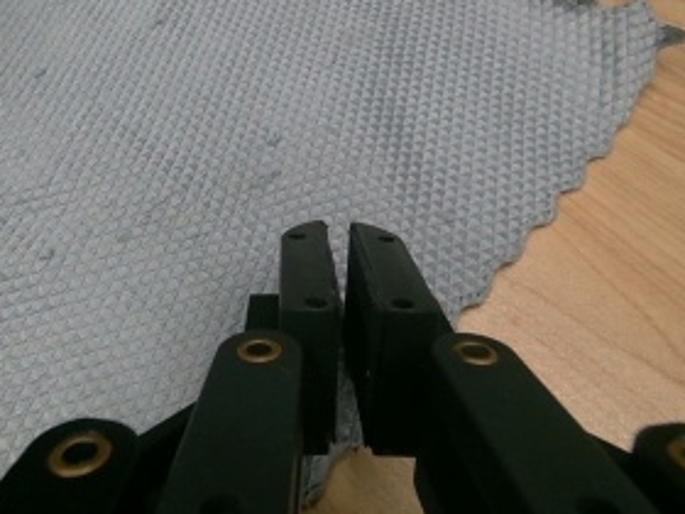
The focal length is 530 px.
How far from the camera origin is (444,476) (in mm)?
68

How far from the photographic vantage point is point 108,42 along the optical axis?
0.149 meters

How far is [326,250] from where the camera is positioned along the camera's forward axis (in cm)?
9.1

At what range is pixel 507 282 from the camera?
12.2 centimetres

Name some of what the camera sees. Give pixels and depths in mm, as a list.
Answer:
- cloth (81,177): 115 mm

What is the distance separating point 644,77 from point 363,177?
88 mm

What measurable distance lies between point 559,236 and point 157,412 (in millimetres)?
96

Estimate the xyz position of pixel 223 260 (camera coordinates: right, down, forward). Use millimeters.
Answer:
(-23, 1, 103)

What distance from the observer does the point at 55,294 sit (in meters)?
0.098

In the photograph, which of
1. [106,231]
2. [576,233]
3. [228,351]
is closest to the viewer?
[228,351]

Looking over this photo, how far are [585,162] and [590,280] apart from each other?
32 mm

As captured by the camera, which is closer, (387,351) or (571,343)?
(387,351)

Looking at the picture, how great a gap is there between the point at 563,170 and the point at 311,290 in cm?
8.5

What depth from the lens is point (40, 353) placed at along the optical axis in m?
0.092

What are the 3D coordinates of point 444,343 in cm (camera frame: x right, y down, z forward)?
(1.3, 1.1, 7.2)

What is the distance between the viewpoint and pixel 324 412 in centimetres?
7.7

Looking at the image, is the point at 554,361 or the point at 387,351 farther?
the point at 554,361

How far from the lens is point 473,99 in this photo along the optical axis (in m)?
0.142
